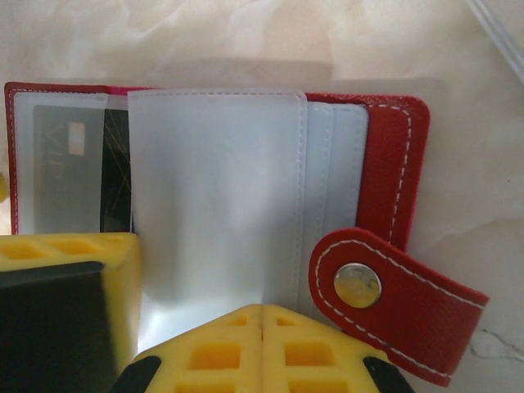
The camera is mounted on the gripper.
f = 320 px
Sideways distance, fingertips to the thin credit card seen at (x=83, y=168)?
Best guess: 6.4 centimeters left.
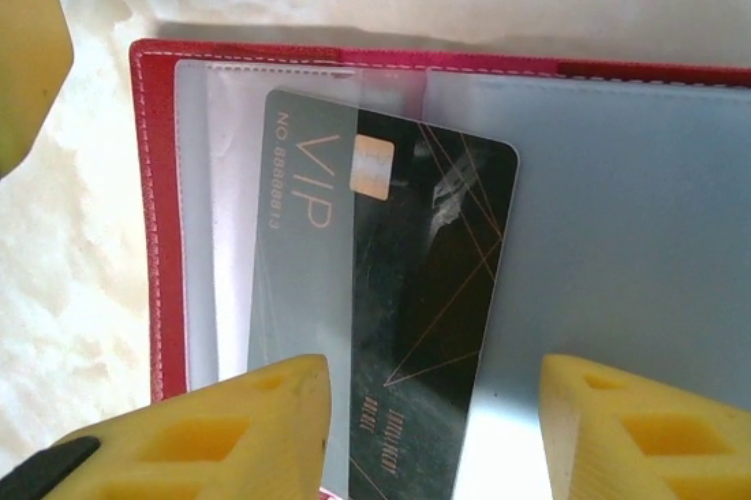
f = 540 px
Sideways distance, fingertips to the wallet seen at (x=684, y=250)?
Best guess: 4.2 centimeters right.
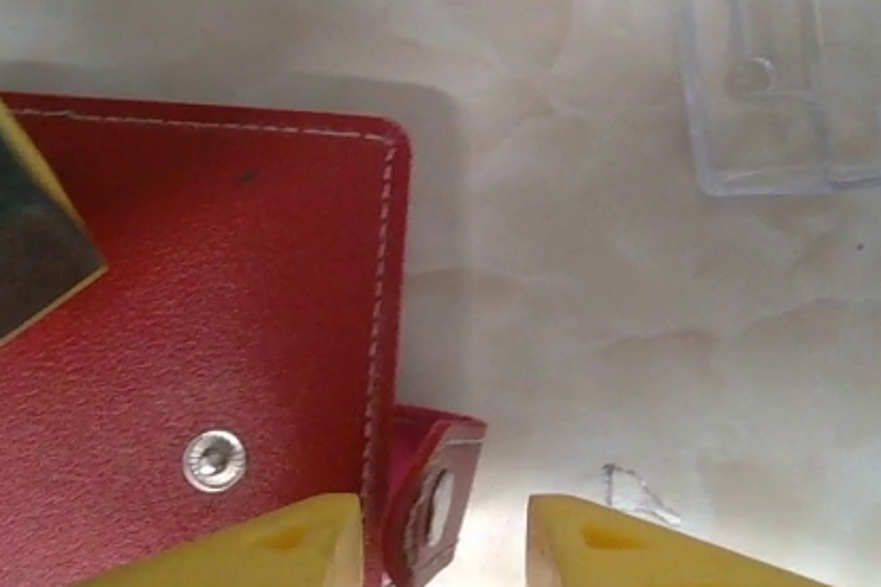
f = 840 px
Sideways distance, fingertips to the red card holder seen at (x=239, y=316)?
Best guess: 2.9 centimeters left.
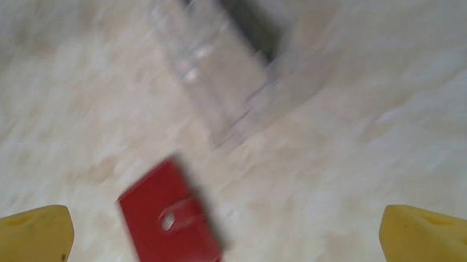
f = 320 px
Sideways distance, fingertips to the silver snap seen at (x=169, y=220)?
Best guess: 5.0 centimeters left.
